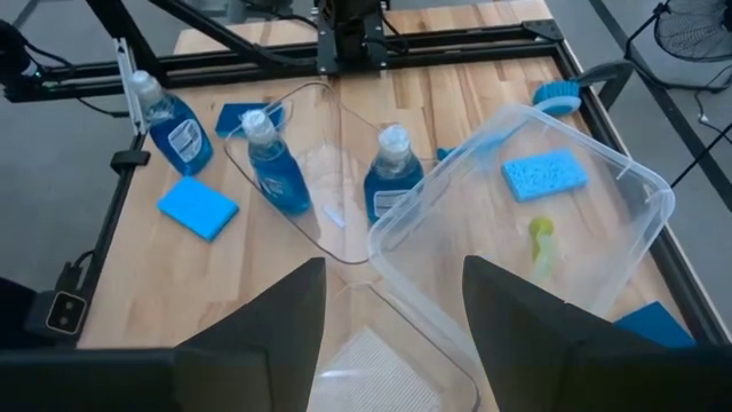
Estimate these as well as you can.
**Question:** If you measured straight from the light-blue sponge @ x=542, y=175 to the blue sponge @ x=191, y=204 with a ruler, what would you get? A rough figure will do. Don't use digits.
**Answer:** five hundred one millimetres

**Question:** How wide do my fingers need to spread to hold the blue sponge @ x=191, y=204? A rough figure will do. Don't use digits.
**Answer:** sixty-four millimetres

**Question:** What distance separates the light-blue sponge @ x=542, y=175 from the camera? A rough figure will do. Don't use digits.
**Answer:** five hundred twenty-two millimetres

